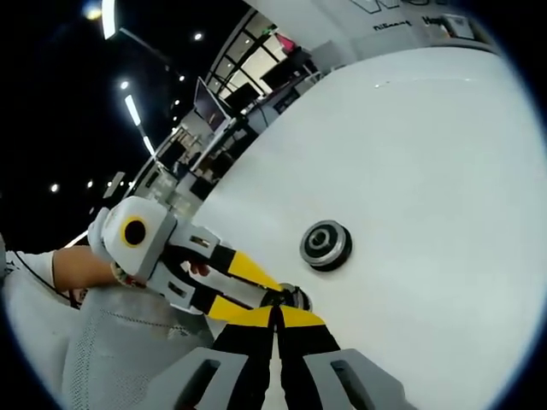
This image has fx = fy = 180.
what depth is pixel 391,231 at
I need it in mm. Roughly is fine. Format: JSON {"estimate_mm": 127}
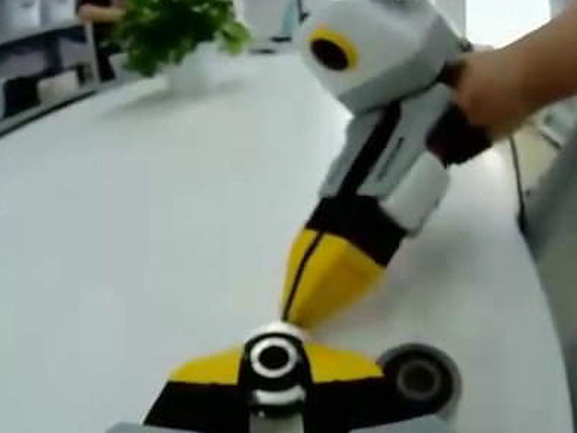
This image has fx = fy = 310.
what depth is pixel 327,151 at
I need it in mm. Roughly is fine. Format: JSON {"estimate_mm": 355}
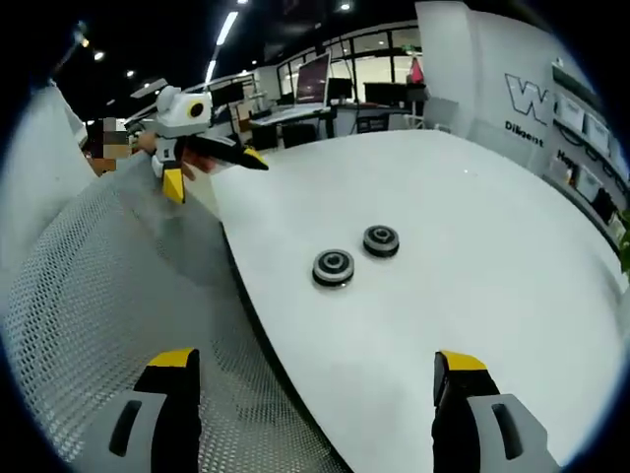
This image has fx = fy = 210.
what depth is pixel 238,216 at
I need it in mm. Roughly is fine. Format: JSON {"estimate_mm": 311}
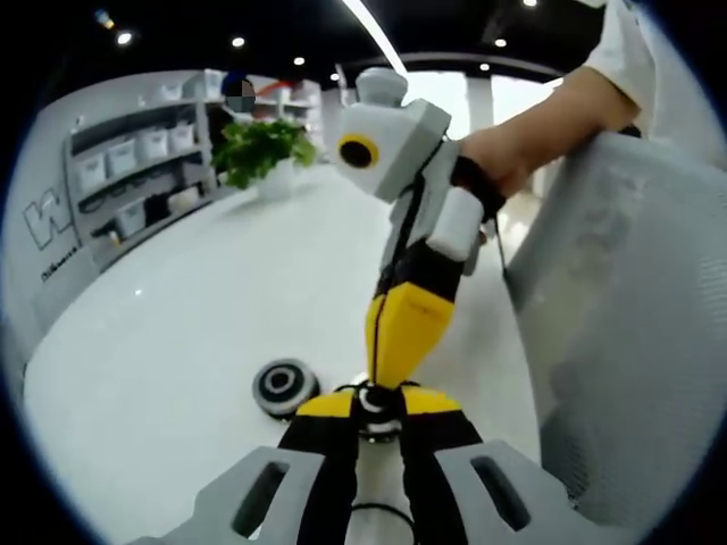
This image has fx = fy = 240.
what depth is pixel 502,116 at
I need it in mm. Roughly is fine. Format: JSON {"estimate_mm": 3496}
